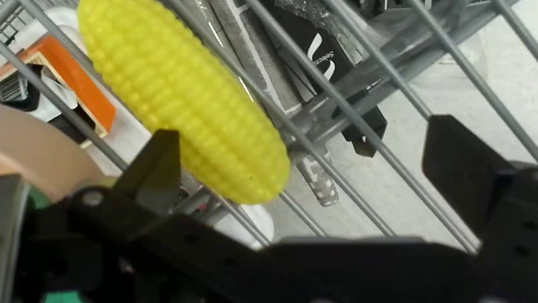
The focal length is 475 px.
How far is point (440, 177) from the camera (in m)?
0.151
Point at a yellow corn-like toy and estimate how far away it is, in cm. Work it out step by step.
Pixel: (183, 94)
Opposite edges: (145, 128), (217, 57)
Size in the image = √((217 - 145)² + (128 - 57)²) = 101 px
True size ≈ 3.3 cm
Depth = focal length × true size / size in the image = 475 × 3.3 / 101 = 15.5 cm
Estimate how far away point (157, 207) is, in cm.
9.6
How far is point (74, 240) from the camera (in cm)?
10.1
